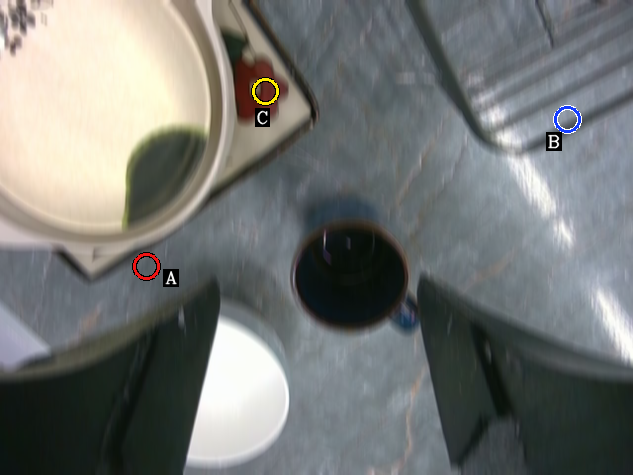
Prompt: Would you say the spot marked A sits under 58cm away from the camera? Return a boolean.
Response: true

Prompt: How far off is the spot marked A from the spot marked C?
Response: 16.1cm

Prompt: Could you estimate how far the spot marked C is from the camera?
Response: 24.0cm

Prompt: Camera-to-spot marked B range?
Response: 25.2cm

